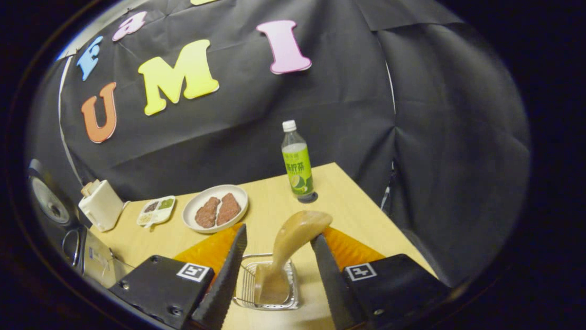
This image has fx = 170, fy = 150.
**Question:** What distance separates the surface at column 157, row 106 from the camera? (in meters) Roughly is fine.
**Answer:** around 0.47 meters

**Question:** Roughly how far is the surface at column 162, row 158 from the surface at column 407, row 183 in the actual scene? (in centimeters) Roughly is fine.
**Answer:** around 115 centimeters

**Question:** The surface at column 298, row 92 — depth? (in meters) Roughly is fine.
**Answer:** around 0.58 meters

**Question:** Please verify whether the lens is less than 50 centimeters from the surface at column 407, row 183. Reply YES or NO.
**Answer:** NO

